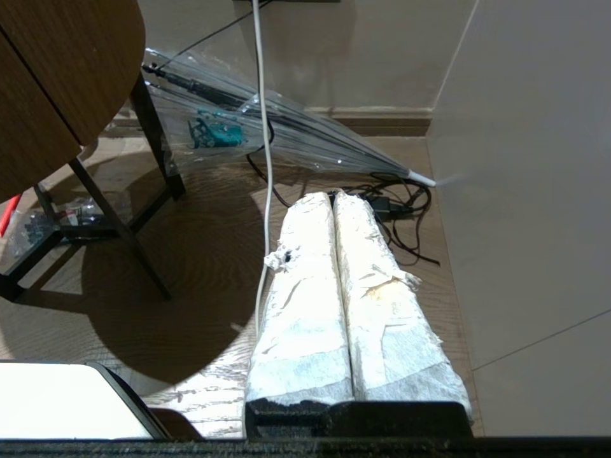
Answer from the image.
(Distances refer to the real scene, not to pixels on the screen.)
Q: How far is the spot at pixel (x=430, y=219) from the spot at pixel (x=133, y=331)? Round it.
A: about 58 cm
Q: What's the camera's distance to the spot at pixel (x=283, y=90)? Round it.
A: about 80 cm
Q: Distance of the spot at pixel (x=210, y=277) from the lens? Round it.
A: about 78 cm
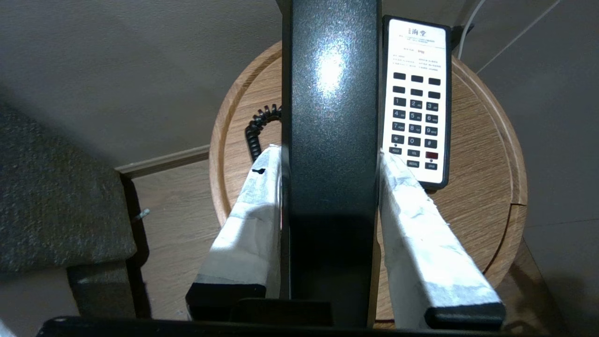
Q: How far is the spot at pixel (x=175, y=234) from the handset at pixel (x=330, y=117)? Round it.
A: about 94 cm
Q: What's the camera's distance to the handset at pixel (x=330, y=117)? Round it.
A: about 9 cm
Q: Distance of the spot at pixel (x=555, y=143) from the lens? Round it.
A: about 78 cm
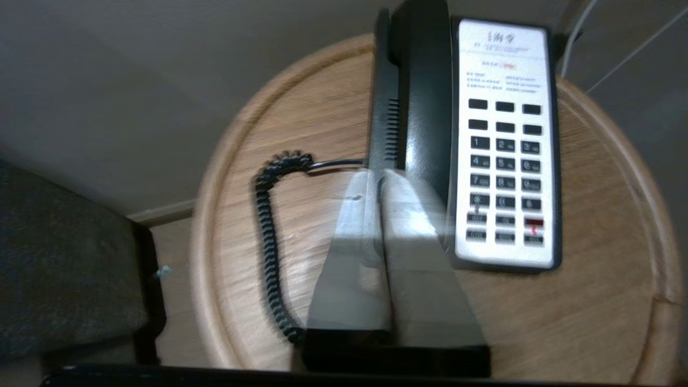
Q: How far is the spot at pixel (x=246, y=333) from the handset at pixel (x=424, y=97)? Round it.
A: about 22 cm
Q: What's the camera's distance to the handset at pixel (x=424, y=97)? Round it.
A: about 23 cm
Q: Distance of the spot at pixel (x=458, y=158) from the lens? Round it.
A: about 26 cm
